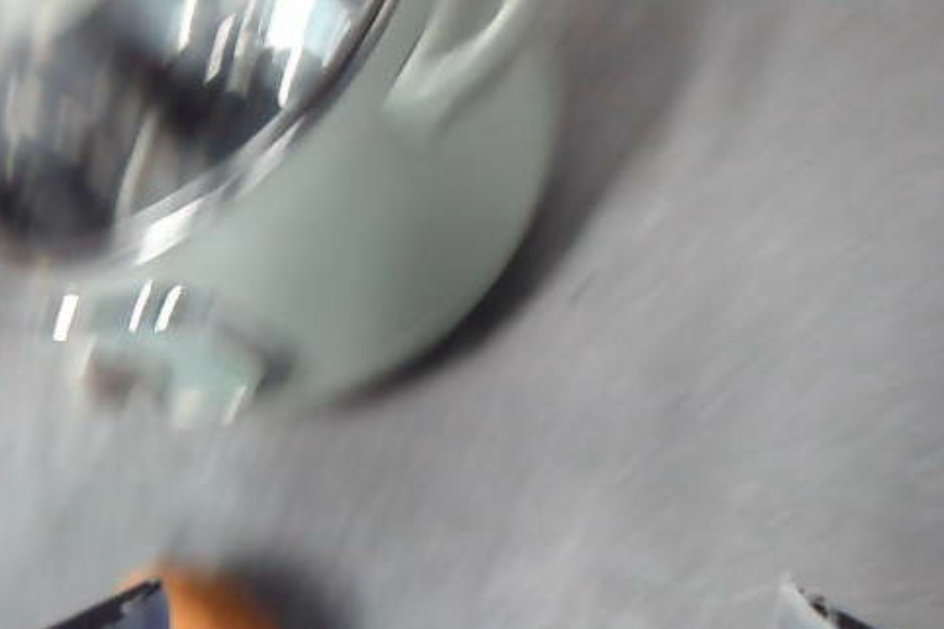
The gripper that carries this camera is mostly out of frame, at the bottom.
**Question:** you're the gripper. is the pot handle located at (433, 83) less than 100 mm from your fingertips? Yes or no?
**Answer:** No.

